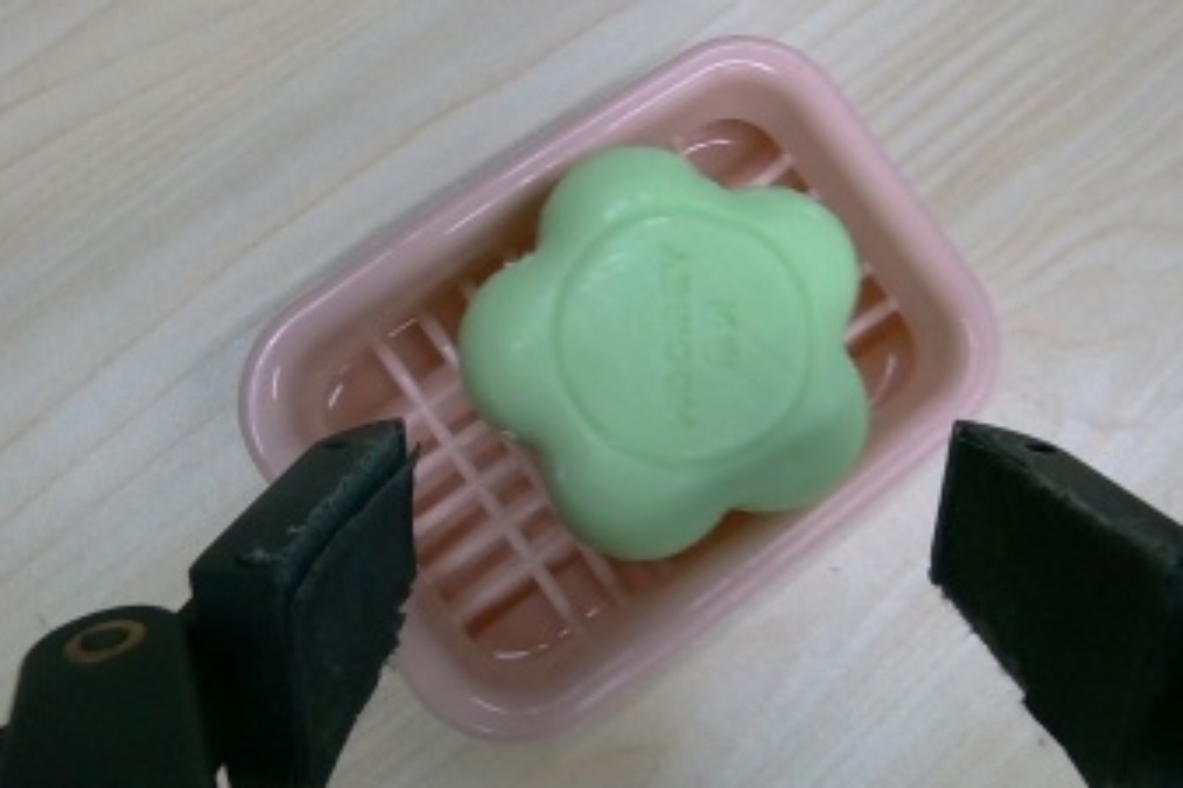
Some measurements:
Quick one: is the soap under 0.039 m wide? True or false?
Answer:
False.
So how far away from us is the soap in this picture?
Answer:
About 0.112 m.
